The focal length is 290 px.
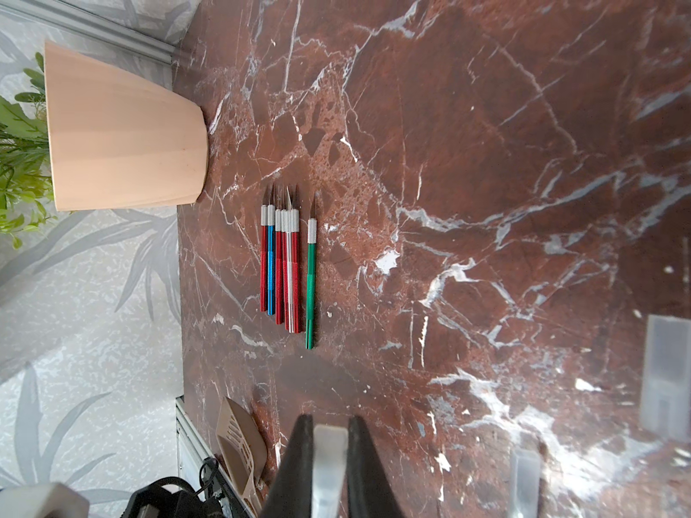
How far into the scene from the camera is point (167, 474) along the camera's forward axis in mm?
667

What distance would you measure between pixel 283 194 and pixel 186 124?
23.9cm

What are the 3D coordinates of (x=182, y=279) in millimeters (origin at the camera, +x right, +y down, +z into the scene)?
(-336, 40, 579)

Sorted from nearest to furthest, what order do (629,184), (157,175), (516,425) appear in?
(629,184), (516,425), (157,175)

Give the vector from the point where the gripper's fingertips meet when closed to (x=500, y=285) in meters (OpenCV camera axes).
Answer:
(0.087, -0.038, 0.066)

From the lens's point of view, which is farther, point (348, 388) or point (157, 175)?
point (157, 175)

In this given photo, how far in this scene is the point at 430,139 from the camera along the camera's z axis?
0.18m

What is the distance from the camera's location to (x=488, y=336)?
6.54 inches

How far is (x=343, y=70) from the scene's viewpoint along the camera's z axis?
0.23m

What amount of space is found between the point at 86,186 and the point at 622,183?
0.49 metres

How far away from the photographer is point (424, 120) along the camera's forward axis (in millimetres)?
188

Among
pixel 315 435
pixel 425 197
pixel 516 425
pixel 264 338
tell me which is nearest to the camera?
pixel 315 435

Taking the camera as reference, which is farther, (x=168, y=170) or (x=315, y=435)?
(x=168, y=170)

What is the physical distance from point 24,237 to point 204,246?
331 millimetres

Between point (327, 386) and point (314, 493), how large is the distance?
0.19 meters

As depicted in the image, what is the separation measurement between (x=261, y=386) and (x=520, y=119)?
1.158ft

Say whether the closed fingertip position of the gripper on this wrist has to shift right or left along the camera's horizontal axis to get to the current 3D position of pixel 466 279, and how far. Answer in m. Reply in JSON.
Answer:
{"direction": "right", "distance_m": 0.075}

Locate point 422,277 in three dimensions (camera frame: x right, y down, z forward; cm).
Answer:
(4.9, 1.1, 19.3)

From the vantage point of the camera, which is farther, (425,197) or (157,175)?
(157,175)

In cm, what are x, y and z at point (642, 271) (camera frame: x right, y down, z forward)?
(11.8, 0.5, 12.4)

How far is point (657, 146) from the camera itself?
0.395 feet

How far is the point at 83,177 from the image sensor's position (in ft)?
1.10

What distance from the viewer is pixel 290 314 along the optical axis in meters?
0.29

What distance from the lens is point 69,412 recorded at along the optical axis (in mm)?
537

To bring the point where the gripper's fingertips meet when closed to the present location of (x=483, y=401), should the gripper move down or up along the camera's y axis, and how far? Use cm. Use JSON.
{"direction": "down", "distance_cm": 2.4}

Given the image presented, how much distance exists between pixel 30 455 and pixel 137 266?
36.9 centimetres

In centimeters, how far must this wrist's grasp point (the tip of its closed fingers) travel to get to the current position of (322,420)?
20.2
